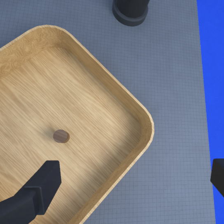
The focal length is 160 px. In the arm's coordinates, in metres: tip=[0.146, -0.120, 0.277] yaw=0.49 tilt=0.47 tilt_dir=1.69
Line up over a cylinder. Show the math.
Cylinder: at (61, 136)
Spot straight below the gripper: (105, 154)
Gap right in the picture ≈ -0.081 m
Gap up in the picture ≈ 0.032 m
Picture right, in the arm's axes = (cos(yaw), sin(yaw)) = (cos(0.49), sin(0.49)) = (0.882, 0.471)
Picture up, in the arm's axes = (-sin(yaw), cos(yaw)) = (-0.471, 0.882)
Move = gap right × picture right + gap up × picture up = -0.081 × (0.882, 0.471) + 0.032 × (-0.471, 0.882) = (-0.087, -0.010) m
Goal = tip + move = (0.146, -0.120) + (-0.087, -0.010) = (0.059, -0.130) m
Length of the move = √((-0.087)² + (-0.010)²) = 0.088 m
Lined up already (within 0.02 m)? 0.088 ≥ 0.02, so no
